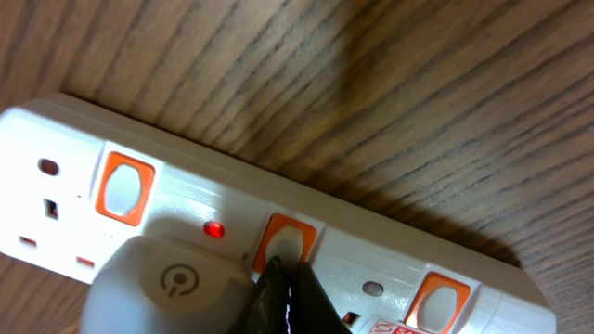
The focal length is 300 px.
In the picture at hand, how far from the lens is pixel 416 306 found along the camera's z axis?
9.8cm

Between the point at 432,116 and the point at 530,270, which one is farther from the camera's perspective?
the point at 530,270

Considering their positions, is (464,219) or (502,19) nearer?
(502,19)

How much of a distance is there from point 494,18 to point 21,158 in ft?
0.461

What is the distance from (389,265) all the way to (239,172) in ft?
0.187

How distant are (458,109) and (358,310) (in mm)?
72

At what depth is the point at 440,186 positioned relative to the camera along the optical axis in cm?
10.2

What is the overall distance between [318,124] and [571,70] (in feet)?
0.231

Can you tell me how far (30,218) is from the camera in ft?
0.337

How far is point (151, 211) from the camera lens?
0.094 meters

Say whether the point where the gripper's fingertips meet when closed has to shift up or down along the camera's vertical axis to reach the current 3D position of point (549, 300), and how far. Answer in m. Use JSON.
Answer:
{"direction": "down", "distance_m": 0.019}

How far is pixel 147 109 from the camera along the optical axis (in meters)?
0.105

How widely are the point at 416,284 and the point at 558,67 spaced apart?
0.243 feet

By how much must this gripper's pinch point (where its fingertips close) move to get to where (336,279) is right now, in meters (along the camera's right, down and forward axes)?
(0.014, 0.002, 0.002)

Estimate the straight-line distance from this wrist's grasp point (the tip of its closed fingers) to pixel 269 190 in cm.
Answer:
2.8

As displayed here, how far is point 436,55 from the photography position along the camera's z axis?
8.4 centimetres

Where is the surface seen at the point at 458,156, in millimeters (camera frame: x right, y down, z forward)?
(53, -3, 97)

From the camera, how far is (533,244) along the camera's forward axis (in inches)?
4.27

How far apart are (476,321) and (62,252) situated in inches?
5.75

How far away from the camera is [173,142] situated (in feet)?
0.333

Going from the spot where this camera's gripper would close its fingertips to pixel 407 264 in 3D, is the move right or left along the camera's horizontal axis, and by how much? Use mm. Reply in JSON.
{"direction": "right", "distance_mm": 36}

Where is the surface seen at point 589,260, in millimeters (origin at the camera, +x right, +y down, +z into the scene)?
(107, 34, 109)

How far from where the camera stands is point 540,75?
0.271 feet

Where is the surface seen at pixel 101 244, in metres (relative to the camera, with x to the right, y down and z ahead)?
(-0.066, 0.027, 0.102)

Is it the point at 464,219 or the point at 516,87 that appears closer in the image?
the point at 516,87
